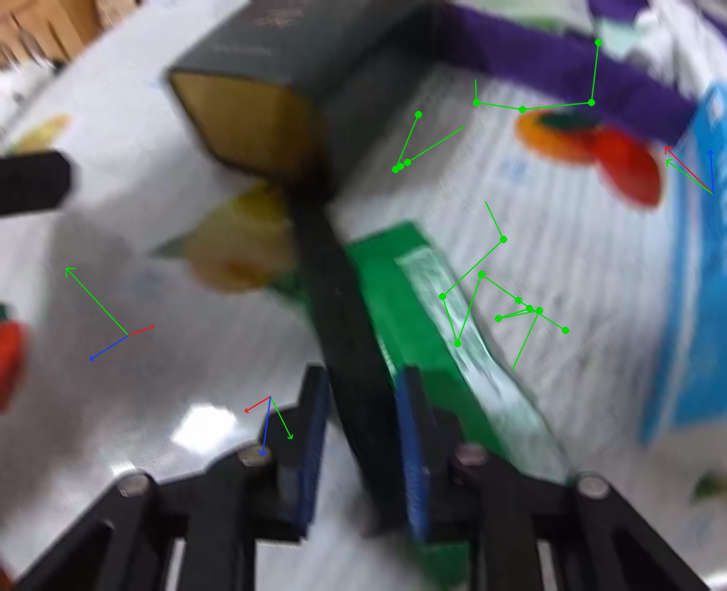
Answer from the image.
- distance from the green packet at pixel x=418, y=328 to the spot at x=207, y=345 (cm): 7.9
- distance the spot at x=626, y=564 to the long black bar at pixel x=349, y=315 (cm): 11.2
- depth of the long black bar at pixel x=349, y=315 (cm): 13.7
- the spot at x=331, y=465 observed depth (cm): 12.2
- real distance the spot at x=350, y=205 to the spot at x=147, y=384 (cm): 11.1
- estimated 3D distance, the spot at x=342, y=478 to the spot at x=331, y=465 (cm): 0.5
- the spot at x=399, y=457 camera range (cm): 11.7
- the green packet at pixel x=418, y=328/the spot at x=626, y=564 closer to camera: spot at x=626, y=564
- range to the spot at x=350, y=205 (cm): 16.4
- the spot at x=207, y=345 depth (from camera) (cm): 14.3
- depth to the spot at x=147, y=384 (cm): 13.9
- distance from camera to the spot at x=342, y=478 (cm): 12.0
